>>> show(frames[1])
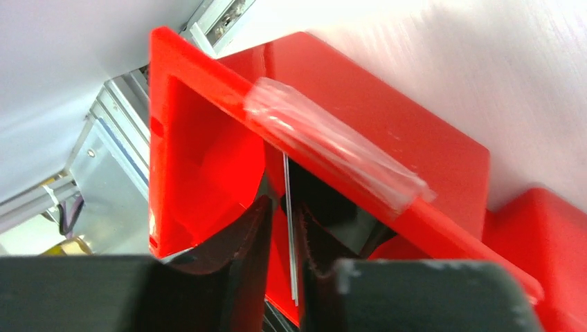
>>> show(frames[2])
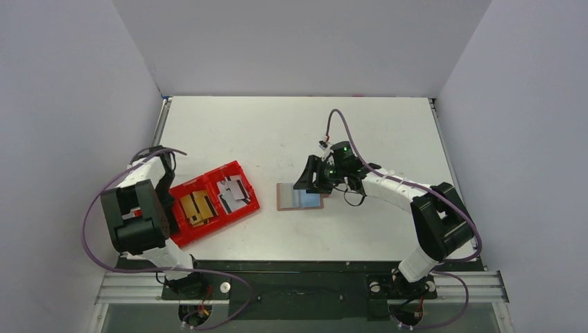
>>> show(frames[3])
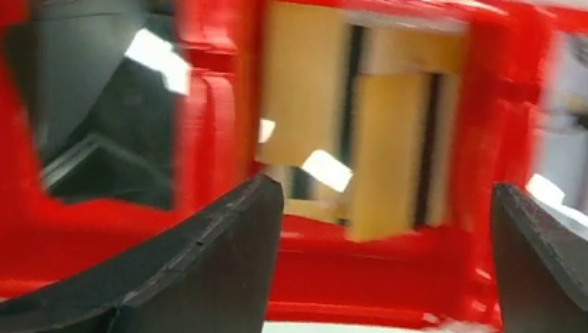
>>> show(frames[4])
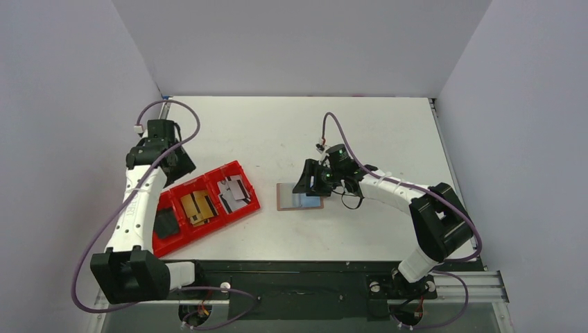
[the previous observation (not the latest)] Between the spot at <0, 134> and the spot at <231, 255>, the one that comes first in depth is the spot at <231, 255>.
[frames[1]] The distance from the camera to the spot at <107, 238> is 20 inches.
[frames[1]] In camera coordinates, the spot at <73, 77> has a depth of 8 inches.
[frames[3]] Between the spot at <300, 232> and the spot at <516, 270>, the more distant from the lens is the spot at <300, 232>.
